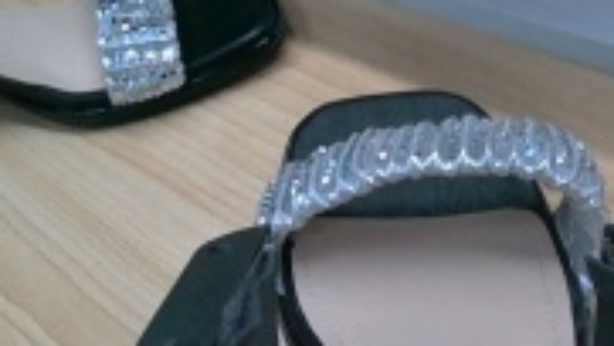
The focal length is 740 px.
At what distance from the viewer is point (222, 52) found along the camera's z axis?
1.001ft

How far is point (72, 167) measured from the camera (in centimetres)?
30.3

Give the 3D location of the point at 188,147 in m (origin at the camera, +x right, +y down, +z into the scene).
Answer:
(-0.045, -0.009, 0.295)

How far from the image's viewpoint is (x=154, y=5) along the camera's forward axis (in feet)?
0.99

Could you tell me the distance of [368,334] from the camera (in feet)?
0.63

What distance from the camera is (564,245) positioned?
0.20m

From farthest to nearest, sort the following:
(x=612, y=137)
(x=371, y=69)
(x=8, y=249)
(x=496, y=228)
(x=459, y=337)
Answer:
1. (x=371, y=69)
2. (x=8, y=249)
3. (x=612, y=137)
4. (x=496, y=228)
5. (x=459, y=337)

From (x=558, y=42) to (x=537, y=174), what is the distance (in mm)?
117

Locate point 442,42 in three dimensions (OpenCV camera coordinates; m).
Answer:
(0.056, -0.053, 0.302)

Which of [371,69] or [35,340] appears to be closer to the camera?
[35,340]

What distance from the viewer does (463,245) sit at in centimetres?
20.8

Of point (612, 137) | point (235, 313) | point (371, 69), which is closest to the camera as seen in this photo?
point (235, 313)

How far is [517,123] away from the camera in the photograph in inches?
7.69

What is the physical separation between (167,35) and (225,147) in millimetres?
50

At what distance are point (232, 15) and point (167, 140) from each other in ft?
0.20

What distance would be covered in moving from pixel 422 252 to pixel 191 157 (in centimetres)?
11.4

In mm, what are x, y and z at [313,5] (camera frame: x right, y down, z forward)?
(4, -75, 343)

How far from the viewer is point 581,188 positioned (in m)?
0.17

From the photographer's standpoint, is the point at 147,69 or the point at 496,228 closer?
the point at 496,228

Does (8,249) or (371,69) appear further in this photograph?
(371,69)

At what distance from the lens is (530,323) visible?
18.2cm

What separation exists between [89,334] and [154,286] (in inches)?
0.98

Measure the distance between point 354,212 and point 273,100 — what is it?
0.295ft
